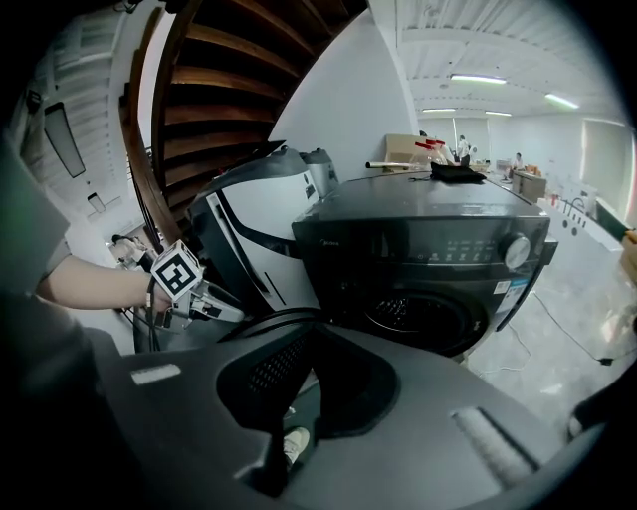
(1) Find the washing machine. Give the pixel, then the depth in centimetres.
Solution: (427, 249), 23.6cm
